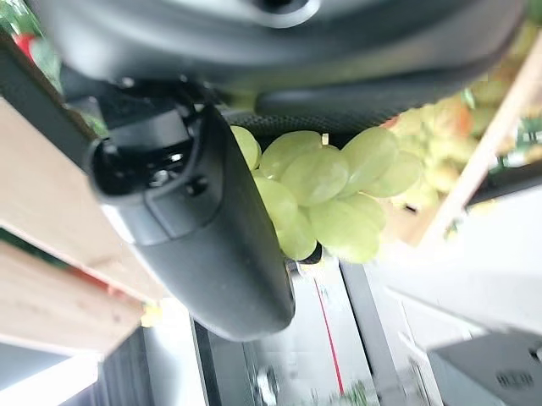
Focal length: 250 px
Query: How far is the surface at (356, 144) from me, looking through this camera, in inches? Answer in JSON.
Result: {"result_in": 4.0}
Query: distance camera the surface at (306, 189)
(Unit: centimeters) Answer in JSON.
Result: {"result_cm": 9.9}
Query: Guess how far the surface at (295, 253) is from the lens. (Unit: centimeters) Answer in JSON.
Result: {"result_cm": 10.4}
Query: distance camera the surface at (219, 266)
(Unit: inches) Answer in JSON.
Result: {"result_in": 2.4}
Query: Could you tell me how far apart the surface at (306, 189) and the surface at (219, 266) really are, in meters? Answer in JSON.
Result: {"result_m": 0.051}
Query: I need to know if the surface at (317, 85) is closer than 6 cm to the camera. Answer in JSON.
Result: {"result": true}
